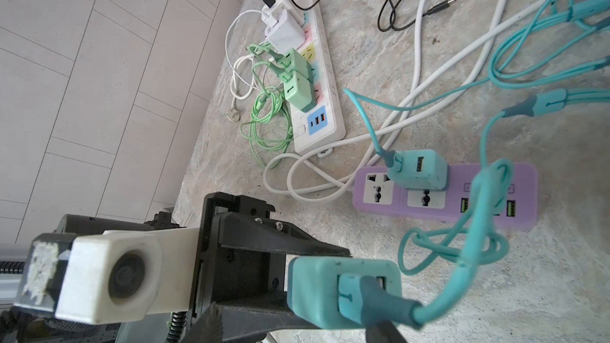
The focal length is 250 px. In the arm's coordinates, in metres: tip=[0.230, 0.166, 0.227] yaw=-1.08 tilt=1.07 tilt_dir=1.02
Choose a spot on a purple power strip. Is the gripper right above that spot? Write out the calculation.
Purple power strip: pixel (522, 187)
Spot straight below the gripper: (305, 319)
Offset right in the picture ≈ 0.088 m
Offset up in the picture ≈ 0.080 m
Picture right, in the arm's axes = (cos(yaw), sin(yaw)) = (cos(-1.08), sin(-1.08)) = (0.471, -0.882)
Picture up, in the arm's axes = (-sin(yaw), cos(yaw)) = (0.882, 0.471)
Move = offset right × picture right + offset up × picture up = 0.088 × (0.471, -0.882) + 0.080 × (0.882, 0.471) = (0.112, -0.040) m
Target = tip + move = (0.230, 0.166) + (0.112, -0.040) = (0.342, 0.126) m
Distance to move = √(0.112² + (-0.040)²) = 0.119 m
Lined up (within 0.02 m)? 0.119 ≥ 0.02, so no
